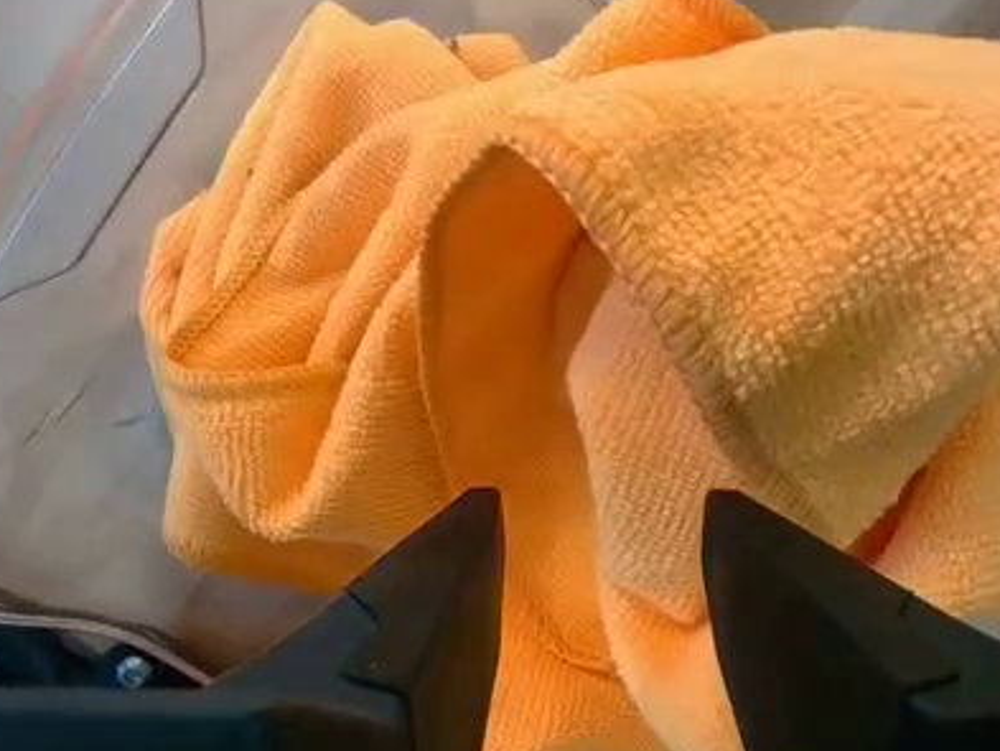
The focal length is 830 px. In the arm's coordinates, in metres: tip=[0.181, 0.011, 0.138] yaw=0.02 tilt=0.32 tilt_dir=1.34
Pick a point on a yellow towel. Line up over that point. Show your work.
Yellow towel: pixel (545, 347)
Where the gripper would land: (564, 469)
Error right in the image ≈ -0.004 m
Error up in the image ≈ 0.025 m
Image right, in the arm's axes = (cos(yaw), sin(yaw)) = (cos(0.02), sin(0.02)) = (1.000, 0.020)
Image up, in the arm's axes = (-sin(yaw), cos(yaw)) = (-0.020, 1.000)
Move = error right × image right + error up × image up = -0.004 × (1.000, 0.020) + 0.025 × (-0.020, 1.000) = (-0.005, 0.025) m
Target = tip + move = (0.181, 0.011) + (-0.005, 0.025) = (0.176, 0.036) m
Distance to move = √((-0.005)² + 0.025²) = 0.025 m
Lined up already (within 0.02 m)? 0.025 ≥ 0.02, so no
